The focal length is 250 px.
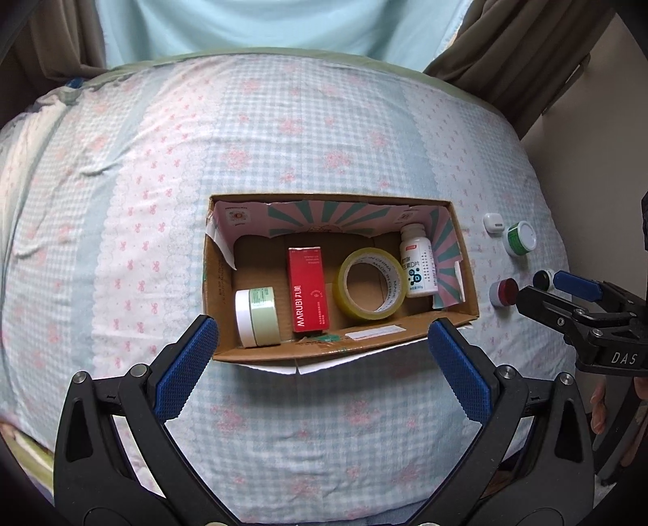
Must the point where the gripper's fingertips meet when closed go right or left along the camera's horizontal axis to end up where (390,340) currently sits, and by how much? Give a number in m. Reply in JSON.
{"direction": "right", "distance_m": 0.067}

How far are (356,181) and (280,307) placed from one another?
0.772ft

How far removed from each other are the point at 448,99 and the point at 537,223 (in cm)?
42.4

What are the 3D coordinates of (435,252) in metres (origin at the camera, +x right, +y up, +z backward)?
(0.167, -0.006, -0.355)

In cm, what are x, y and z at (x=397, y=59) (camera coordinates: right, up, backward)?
(28.1, 73.5, -73.8)

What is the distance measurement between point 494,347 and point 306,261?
0.38 meters

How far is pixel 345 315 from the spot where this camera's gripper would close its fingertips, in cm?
21.0

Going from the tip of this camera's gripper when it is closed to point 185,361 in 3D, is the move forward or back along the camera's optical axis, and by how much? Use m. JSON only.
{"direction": "back", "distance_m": 0.050}

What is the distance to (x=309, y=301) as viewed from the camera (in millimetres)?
294

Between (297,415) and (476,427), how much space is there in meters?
0.33

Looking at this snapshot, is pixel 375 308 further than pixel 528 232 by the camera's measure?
No

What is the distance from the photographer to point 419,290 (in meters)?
0.32

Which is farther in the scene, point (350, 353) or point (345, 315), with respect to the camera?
point (345, 315)

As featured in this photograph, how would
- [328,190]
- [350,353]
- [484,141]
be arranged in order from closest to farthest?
[350,353]
[328,190]
[484,141]

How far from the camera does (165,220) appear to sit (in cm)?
32.4

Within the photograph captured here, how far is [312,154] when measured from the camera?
409 millimetres

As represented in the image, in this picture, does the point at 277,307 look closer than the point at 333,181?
Yes

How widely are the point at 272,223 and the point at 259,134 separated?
0.20 m

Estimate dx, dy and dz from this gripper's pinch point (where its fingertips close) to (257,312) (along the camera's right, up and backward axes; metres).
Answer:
(-0.070, -0.033, -0.119)

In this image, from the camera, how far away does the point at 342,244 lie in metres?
0.36

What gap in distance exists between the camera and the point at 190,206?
0.34 m

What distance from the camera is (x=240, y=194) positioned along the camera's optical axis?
0.865 feet

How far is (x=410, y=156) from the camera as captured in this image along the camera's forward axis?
45.4cm

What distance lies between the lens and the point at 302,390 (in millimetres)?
290

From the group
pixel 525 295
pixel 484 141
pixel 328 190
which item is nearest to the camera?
pixel 525 295

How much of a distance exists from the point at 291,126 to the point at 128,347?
0.46m

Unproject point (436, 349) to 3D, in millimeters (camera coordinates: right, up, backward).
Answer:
(52, -48, -102)
